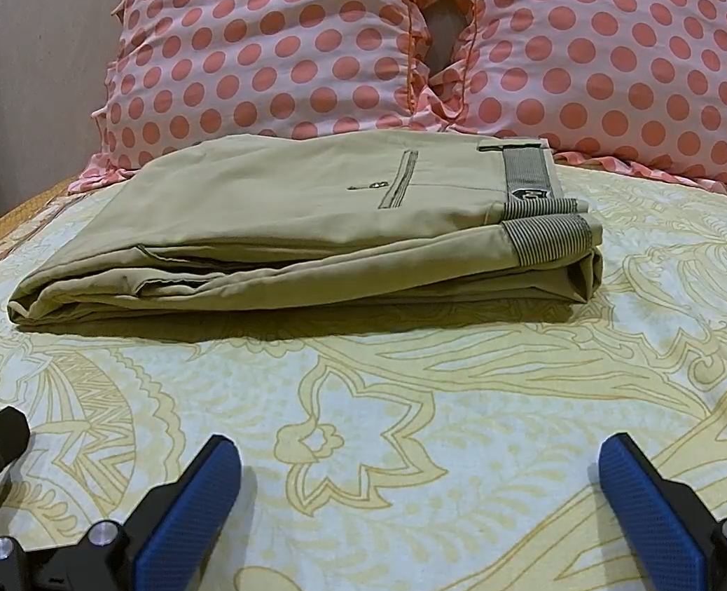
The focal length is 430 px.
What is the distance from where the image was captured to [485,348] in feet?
0.498

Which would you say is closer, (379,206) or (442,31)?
(379,206)

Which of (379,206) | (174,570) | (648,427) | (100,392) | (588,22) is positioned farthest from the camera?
(588,22)

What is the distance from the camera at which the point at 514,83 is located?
389mm

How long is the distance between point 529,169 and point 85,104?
2.417 feet

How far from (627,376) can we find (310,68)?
1.401 ft

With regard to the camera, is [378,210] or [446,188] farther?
[446,188]

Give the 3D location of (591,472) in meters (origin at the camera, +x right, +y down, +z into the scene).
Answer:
(0.063, 0.049, 0.101)

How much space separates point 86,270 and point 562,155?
41.2 centimetres

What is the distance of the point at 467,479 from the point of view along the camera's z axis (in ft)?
0.348

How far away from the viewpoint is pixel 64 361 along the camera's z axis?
6.59 inches

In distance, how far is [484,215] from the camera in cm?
16.7

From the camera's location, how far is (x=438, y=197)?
0.778 feet

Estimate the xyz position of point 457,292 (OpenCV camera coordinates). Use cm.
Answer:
(3.8, -0.1, 17.2)

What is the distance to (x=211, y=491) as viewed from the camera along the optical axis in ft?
0.305

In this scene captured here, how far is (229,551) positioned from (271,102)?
44.0 cm

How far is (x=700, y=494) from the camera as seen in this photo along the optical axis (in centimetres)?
8.4

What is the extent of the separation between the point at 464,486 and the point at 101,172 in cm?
64.8

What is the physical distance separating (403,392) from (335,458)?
0.106 ft

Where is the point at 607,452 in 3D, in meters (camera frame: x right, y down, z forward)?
(0.063, 0.041, 0.095)

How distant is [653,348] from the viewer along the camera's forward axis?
0.465ft

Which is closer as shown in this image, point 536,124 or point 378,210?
point 378,210

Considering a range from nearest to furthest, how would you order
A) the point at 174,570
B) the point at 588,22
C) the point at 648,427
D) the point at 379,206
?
the point at 174,570
the point at 648,427
the point at 379,206
the point at 588,22
